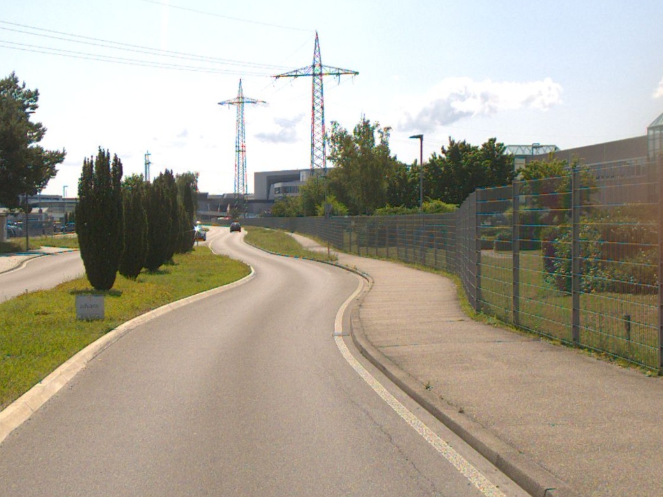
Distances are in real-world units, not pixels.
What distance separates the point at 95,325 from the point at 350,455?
32.9ft

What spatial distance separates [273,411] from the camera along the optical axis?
8948 millimetres

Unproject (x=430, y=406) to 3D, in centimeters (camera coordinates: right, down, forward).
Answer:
(88, 135, 936)

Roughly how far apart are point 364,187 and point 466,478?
68.6 m

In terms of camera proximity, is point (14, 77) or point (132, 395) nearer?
point (132, 395)

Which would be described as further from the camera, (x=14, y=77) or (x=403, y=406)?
(x=14, y=77)

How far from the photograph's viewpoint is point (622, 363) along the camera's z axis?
11030 mm

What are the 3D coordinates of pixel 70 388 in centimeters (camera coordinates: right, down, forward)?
(-262, 135, 1019)

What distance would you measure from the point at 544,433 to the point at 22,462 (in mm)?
3685

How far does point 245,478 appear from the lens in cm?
661

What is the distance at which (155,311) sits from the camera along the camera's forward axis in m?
19.8

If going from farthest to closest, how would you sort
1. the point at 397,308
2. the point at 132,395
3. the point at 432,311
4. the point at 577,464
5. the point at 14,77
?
the point at 14,77, the point at 397,308, the point at 432,311, the point at 132,395, the point at 577,464

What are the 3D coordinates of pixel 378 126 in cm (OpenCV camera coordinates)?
(336, -845, 7514)

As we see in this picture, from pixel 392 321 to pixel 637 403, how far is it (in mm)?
8385

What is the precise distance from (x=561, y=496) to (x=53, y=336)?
9.68 m

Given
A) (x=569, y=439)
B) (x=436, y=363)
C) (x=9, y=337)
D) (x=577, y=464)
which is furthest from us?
(x=9, y=337)

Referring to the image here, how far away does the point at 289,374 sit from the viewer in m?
11.4

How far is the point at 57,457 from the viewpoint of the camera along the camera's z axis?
23.1 feet

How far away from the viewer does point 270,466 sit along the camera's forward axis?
6.88m

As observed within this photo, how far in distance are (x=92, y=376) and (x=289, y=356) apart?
2.92m

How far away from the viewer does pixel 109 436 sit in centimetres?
777

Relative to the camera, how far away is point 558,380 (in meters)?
10.0

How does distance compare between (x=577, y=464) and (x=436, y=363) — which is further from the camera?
(x=436, y=363)
